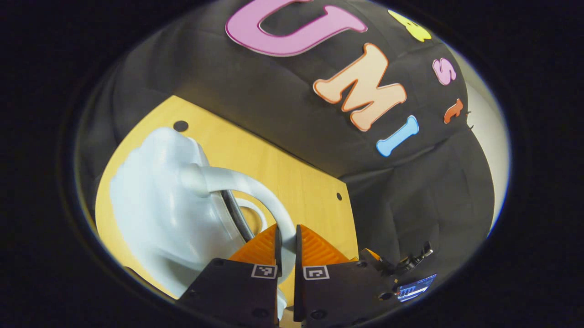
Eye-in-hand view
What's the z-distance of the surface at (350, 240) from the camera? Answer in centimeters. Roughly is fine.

66 cm

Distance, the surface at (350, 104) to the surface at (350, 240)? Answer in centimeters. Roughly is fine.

75 cm

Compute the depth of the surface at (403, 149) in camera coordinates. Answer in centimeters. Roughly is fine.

64 cm

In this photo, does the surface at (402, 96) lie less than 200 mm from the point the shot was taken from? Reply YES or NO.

NO

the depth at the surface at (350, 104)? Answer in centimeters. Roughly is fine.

42 cm

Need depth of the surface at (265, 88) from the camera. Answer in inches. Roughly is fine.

15 in

